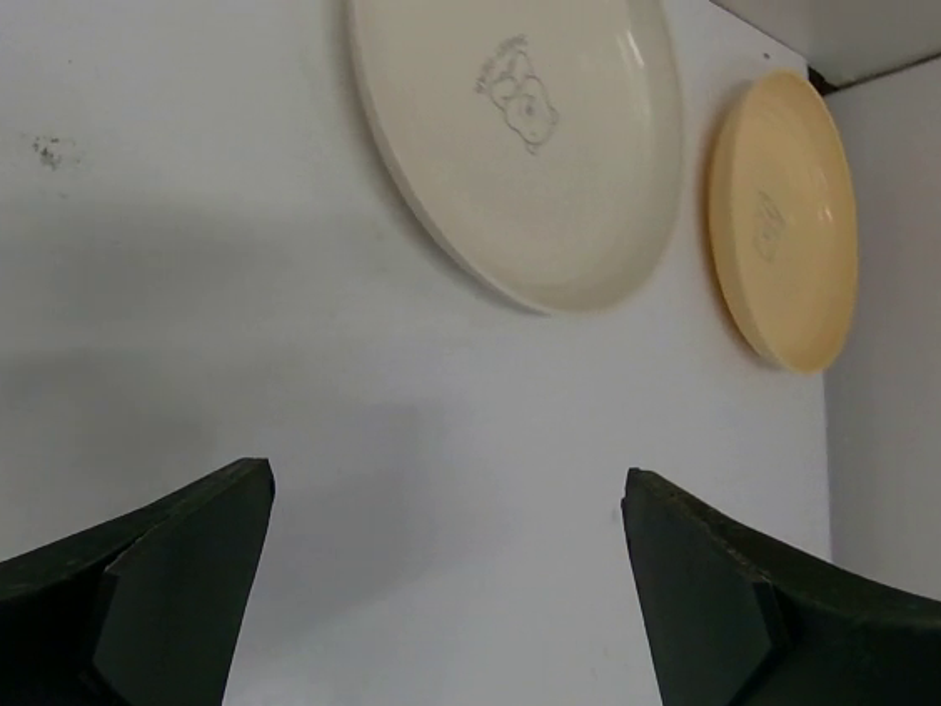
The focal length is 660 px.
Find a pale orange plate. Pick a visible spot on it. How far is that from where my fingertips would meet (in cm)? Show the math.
Where the fingertips would meet: at (441, 480), depth: about 14.9 cm
Pale orange plate: at (781, 192), depth: about 46.3 cm
Forward = object depth - fingertip depth = 46.3 - 14.9 = 31.4 cm
Right of the fingertips: about 22.9 cm
Down from the fingertips: about -16.9 cm
Distance = sqrt(forward^2 + right^2 + down^2) = sqrt(31.4^2 + 22.9^2 + (-16.9)^2) = 42.4 cm
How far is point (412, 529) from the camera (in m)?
0.249
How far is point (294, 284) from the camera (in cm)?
21.8
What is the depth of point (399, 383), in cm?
24.6
